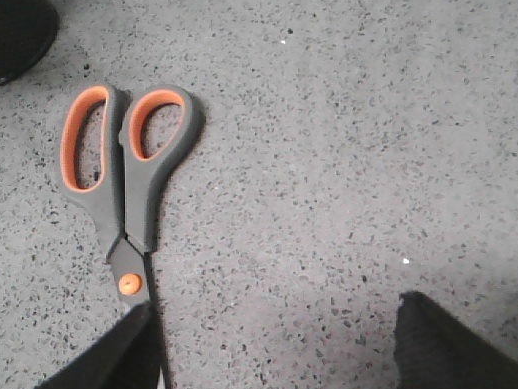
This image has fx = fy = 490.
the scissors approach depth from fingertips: 13 cm
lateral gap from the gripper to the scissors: left by 8 cm
